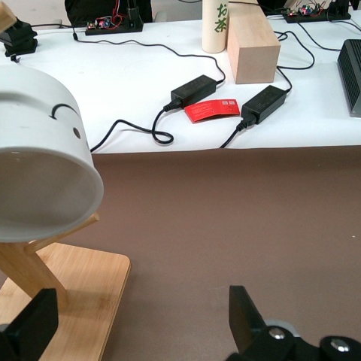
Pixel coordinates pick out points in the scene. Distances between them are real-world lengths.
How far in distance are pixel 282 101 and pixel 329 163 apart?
0.650 feet

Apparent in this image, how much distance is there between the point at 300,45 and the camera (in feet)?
2.83

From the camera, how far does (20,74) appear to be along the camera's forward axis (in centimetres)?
18.3

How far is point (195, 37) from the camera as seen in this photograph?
0.93 m

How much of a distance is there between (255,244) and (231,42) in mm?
558

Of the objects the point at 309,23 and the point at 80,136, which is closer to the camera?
the point at 80,136

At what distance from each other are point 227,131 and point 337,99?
27.8 centimetres

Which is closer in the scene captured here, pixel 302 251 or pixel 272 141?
pixel 302 251

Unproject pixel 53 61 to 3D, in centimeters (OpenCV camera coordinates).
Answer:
(-38.1, -35.9, 85.4)

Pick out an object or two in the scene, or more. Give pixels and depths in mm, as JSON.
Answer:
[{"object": "cup", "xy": [10, 161], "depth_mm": 184}, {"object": "wooden block", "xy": [254, 45], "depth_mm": 672}]

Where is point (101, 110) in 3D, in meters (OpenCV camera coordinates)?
(-0.186, -0.165, 0.674)

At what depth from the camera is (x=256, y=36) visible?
27.63 inches

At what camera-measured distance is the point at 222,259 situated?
0.41 metres

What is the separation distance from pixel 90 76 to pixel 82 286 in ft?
1.97

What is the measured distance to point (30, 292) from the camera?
302 millimetres

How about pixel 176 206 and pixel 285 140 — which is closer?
pixel 176 206

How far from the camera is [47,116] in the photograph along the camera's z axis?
0.17m

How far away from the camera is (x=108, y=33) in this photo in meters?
0.97
